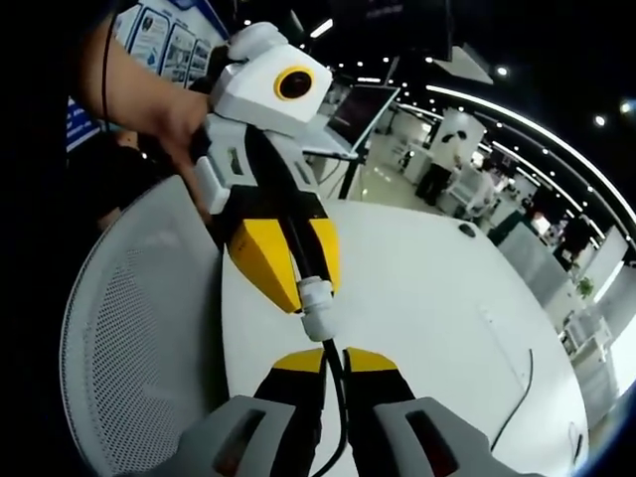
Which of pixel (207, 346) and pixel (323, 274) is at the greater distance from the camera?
pixel (207, 346)

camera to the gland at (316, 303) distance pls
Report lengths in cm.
approx. 10.5 centimetres

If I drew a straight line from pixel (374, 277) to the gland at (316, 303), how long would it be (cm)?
approx. 33.9 centimetres

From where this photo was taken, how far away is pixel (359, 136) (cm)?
approx. 53.0 centimetres

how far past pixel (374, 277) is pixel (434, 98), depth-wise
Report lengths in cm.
approx. 356.3 centimetres

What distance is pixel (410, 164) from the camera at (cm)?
approx. 378.0 centimetres

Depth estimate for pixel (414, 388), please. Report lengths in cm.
approx. 25.6 centimetres

